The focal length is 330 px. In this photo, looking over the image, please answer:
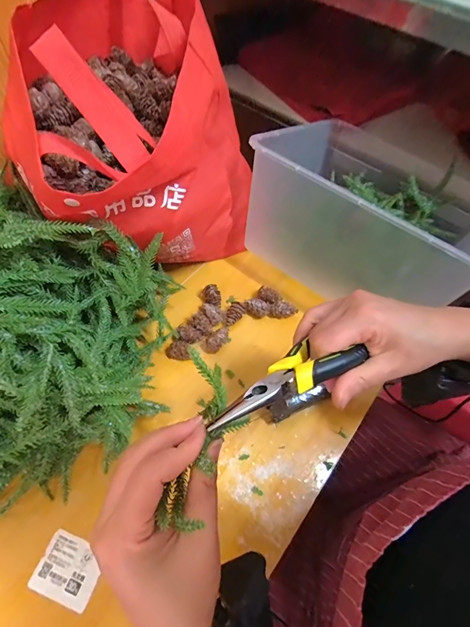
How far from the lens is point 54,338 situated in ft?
0.919

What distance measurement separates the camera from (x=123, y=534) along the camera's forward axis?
16.3 cm

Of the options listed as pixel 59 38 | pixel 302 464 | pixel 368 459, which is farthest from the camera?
pixel 368 459

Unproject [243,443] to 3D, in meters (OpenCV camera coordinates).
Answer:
(0.010, 0.148, 0.378)

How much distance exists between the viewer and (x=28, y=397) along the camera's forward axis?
0.253 m

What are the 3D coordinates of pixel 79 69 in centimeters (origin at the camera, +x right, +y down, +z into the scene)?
(-10.7, -16.8, 22.8)

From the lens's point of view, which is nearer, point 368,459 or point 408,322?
point 408,322

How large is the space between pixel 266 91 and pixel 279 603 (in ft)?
2.707

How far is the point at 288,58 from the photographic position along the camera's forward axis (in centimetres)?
64.8

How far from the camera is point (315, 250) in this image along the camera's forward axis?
47.9cm

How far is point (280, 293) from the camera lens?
0.498 metres

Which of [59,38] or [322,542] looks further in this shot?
[322,542]

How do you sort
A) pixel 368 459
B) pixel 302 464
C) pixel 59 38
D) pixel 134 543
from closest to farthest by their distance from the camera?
1. pixel 134 543
2. pixel 59 38
3. pixel 302 464
4. pixel 368 459

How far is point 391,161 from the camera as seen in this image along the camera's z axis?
0.588 meters

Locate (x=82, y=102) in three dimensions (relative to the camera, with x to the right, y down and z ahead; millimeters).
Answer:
(-110, -151, 238)

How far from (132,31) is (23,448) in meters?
0.583

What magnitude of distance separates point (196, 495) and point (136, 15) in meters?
0.628

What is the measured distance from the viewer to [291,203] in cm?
42.0

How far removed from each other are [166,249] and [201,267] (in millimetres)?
87

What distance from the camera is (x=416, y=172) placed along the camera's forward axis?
582 mm

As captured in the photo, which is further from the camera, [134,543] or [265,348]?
[265,348]

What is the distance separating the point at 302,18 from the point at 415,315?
580 mm

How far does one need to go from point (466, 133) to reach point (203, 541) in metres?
0.798
